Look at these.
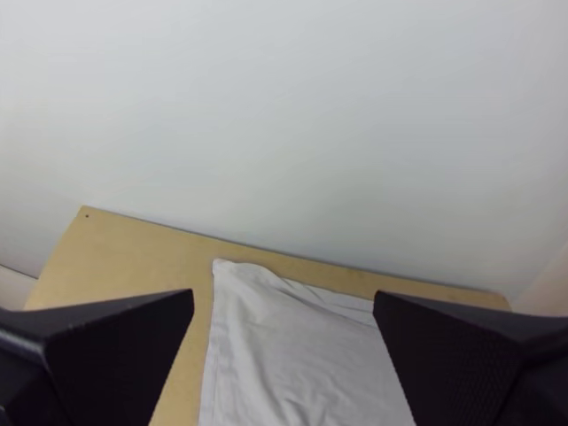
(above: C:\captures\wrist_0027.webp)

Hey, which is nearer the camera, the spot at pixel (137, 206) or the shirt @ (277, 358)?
shirt @ (277, 358)
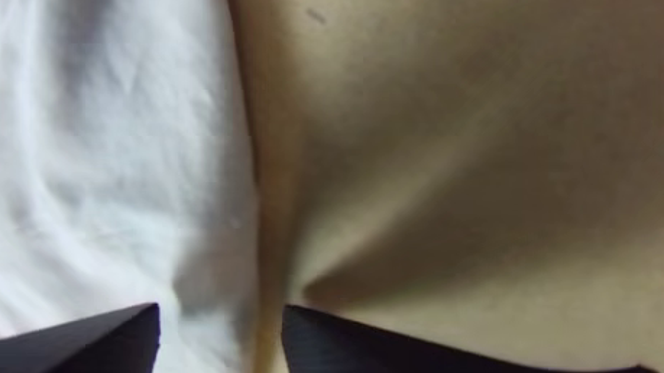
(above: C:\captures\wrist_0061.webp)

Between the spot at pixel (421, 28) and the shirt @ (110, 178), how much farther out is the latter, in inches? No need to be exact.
1
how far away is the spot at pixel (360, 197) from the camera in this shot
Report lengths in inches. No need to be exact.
4
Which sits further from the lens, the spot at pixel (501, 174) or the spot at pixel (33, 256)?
spot at pixel (33, 256)
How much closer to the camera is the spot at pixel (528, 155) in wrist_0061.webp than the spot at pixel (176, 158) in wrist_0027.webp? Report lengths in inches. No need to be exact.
16
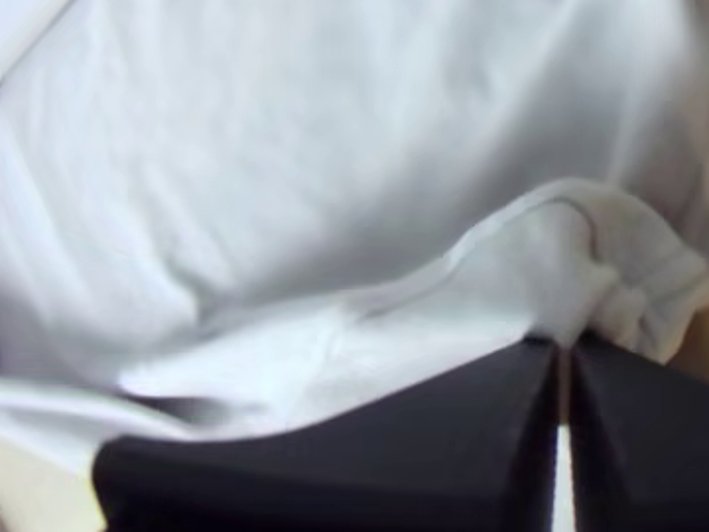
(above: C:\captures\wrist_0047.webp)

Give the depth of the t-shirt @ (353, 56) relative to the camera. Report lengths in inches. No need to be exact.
7
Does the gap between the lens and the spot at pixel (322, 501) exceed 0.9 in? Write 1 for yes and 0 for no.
1
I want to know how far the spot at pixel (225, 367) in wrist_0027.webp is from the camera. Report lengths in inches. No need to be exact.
16
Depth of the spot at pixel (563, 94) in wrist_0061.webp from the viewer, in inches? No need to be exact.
3
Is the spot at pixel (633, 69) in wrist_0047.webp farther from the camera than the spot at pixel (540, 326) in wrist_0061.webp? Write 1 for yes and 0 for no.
1
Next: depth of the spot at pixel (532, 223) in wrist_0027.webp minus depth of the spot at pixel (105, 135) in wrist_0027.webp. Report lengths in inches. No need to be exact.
9
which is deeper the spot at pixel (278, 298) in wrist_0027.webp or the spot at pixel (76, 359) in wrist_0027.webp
spot at pixel (278, 298) in wrist_0027.webp
